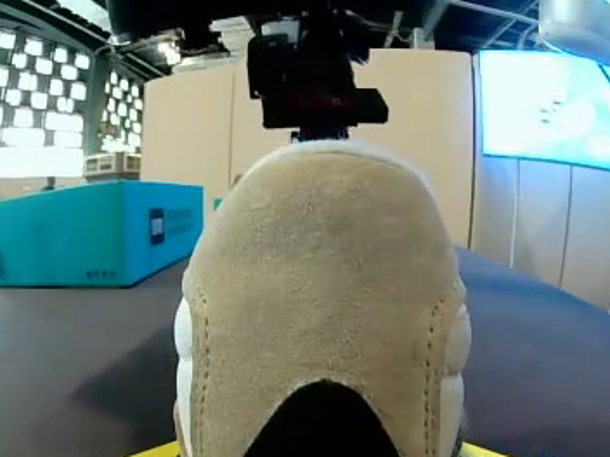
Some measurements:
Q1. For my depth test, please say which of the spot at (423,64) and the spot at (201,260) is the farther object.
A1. The spot at (423,64) sits farther back.

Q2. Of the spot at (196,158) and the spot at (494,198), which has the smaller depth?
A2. The closer one is the spot at (494,198).

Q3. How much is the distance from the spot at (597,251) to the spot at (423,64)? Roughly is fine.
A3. I get 1.8 meters.

